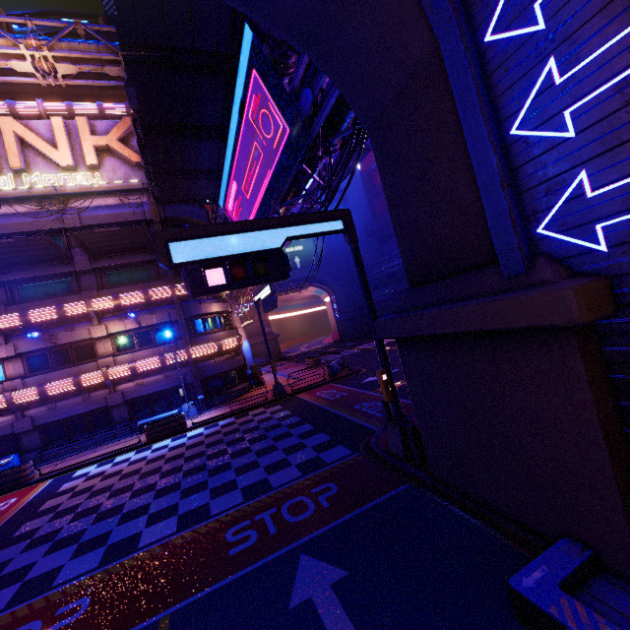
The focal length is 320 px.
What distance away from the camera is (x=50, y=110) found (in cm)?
2123

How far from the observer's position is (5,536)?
424 inches

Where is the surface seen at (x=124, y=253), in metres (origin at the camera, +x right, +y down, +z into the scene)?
(-13.44, -4.34, 22.23)

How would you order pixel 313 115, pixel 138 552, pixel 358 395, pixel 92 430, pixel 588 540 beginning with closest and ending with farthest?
pixel 588 540 < pixel 138 552 < pixel 313 115 < pixel 358 395 < pixel 92 430

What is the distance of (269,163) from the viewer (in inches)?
575

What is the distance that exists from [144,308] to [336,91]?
19571mm

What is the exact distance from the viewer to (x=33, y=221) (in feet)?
68.3

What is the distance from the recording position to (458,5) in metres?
4.61

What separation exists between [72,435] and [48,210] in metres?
14.9

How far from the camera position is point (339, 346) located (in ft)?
154

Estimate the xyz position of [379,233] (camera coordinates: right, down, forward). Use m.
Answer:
(10.73, -13.51, 52.41)

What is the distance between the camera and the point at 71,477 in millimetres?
15641

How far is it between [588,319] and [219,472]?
38.8ft

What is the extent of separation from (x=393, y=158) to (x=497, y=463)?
6342 mm

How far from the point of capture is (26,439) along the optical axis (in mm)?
19781

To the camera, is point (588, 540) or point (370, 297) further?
point (370, 297)

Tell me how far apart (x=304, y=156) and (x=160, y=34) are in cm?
653

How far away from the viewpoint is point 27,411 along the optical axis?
19609 mm

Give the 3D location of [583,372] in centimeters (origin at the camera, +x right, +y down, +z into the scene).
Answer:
(340, 73, 400)

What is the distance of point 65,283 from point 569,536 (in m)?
27.5

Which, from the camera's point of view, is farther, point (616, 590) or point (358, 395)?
point (358, 395)

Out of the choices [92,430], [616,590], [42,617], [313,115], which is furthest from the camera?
[92,430]

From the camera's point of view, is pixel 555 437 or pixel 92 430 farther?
pixel 92 430
